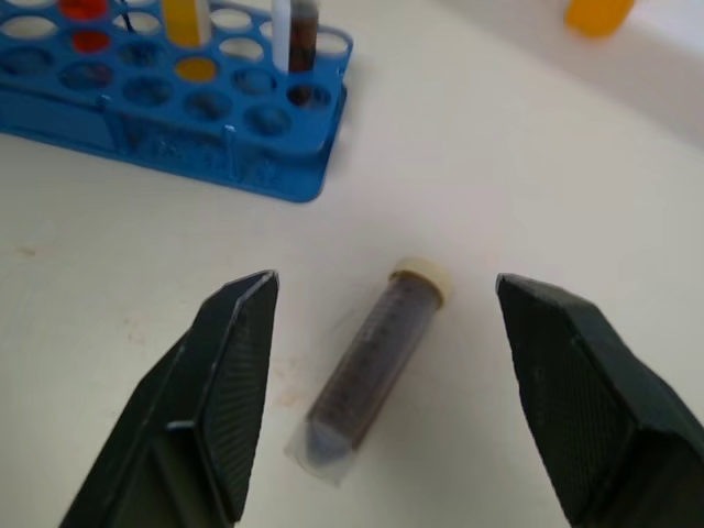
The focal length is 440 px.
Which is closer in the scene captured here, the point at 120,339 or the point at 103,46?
the point at 120,339

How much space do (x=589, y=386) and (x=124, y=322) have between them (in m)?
0.21

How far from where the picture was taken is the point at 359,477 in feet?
0.62

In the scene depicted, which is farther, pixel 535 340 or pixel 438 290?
pixel 438 290

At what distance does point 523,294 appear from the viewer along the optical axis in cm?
9.0

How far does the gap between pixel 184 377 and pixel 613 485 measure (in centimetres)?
6.3

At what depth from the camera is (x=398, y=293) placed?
22.3 centimetres

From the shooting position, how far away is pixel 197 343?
6.8 centimetres

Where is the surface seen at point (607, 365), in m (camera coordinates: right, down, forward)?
(0.038, 0.015, 0.064)

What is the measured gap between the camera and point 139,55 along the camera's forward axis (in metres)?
0.27

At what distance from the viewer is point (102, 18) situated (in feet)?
0.91

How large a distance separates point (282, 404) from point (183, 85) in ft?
0.64

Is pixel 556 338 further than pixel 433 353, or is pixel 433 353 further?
pixel 433 353

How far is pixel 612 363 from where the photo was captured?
64 millimetres

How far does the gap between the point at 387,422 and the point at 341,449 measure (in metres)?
0.03

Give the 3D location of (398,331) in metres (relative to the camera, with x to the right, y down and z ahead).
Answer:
(0.024, 0.033, 0.208)

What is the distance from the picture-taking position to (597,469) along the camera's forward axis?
63 millimetres

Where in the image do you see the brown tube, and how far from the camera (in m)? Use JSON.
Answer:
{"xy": [374, 362], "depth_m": 0.199}
